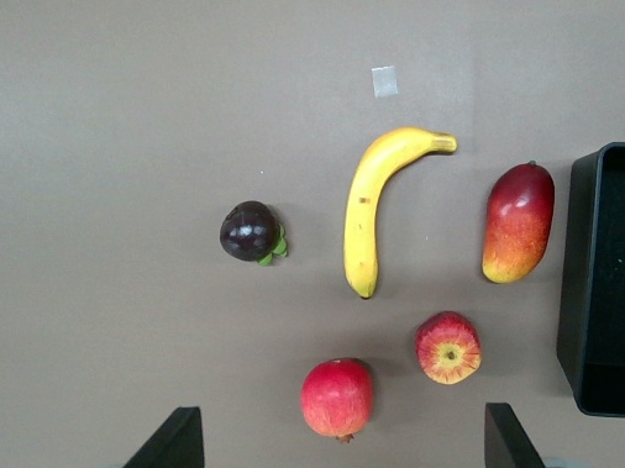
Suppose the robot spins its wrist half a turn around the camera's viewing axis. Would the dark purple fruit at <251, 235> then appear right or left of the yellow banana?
right

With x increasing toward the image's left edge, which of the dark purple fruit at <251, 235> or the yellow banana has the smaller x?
the yellow banana

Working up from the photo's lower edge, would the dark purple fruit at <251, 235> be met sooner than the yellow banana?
yes

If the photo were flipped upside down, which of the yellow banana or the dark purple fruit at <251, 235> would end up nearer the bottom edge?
the yellow banana

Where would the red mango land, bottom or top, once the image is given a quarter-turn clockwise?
bottom

